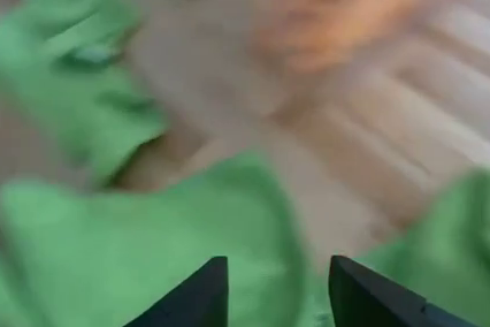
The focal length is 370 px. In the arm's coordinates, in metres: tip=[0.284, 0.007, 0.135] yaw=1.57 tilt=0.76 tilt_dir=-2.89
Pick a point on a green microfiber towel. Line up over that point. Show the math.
Green microfiber towel: at (43, 55)
Going straight down, the gripper lands at: (315, 315)
Error right in the picture ≈ -0.197 m
Error up in the picture ≈ 0.196 m
Picture right, in the arm's axes = (cos(yaw), sin(yaw)) = (cos(1.57), sin(1.57)) = (0.001, 1.000)
Picture up, in the arm's axes = (-sin(yaw), cos(yaw)) = (-1.000, 0.001)
Move = error right * picture right + error up * picture up = -0.197 * (0.001, 1.000) + 0.196 * (-1.000, 0.001) = (-0.196, -0.197) m
Target = tip + move = (0.284, 0.007) + (-0.196, -0.197) = (0.088, -0.190) m
Distance to move = sqrt((-0.196)^2 + (-0.197)^2) = 0.278 m
Already lined up (within 0.02 m)? 0.278 >= 0.02, so no
